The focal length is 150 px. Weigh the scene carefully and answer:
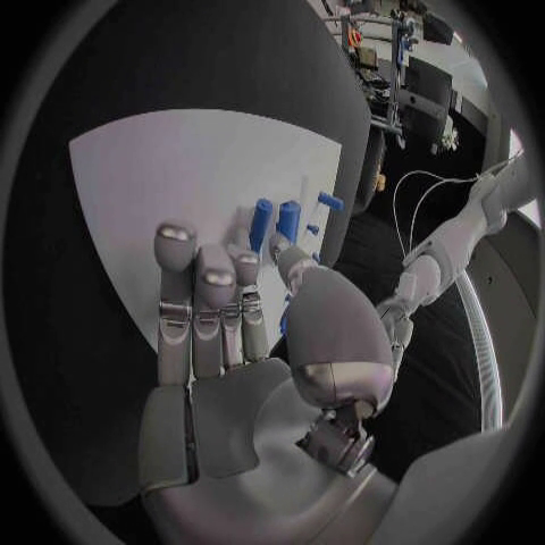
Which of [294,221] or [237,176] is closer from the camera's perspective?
[237,176]

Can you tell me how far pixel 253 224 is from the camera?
141 mm

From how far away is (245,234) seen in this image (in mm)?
154

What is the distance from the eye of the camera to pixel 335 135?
0.777 ft

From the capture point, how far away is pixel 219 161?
10.3 cm

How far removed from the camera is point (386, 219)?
2357 mm

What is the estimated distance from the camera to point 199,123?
0.260ft

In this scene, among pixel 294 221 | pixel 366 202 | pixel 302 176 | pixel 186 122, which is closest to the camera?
pixel 186 122

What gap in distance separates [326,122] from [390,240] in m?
2.486

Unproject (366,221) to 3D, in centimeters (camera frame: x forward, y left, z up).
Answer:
(215.3, -160.9, 65.3)

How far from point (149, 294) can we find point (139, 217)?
0.047 meters

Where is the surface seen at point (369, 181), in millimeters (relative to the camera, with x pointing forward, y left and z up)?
(1114, -922, 658)

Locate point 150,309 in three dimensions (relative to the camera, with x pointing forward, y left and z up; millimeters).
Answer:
(98, 93, -24)

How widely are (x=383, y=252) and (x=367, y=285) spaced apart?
2.507 feet

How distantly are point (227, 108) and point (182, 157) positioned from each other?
0.157ft

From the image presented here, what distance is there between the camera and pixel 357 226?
1952 mm

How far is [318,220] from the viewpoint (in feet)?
0.974

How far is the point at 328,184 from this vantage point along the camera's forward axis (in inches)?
10.81

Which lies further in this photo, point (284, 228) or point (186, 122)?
point (284, 228)

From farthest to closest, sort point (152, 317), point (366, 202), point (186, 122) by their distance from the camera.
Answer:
point (366, 202) → point (152, 317) → point (186, 122)

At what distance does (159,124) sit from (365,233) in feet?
7.722

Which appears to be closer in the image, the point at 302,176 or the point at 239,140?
the point at 239,140

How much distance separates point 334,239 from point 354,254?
1215 mm
